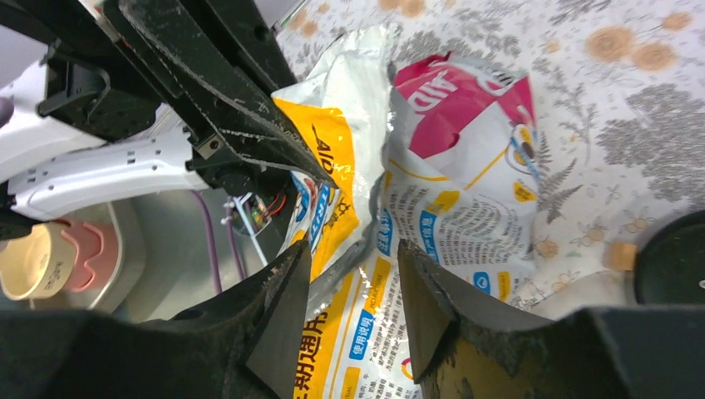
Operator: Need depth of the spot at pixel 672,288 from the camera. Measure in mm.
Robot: Around 288 mm.
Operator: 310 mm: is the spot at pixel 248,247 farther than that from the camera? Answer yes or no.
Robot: Yes
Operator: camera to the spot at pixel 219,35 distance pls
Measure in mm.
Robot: Estimated at 175 mm.
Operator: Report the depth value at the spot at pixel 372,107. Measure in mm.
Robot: Approximately 142 mm.
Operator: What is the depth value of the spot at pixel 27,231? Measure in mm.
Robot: It's 404 mm away.
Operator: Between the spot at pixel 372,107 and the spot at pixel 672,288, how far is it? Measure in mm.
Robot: Estimated: 308 mm.
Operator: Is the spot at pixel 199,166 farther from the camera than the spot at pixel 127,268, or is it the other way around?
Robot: The spot at pixel 127,268 is further.
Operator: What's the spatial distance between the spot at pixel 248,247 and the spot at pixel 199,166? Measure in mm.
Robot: Around 173 mm.
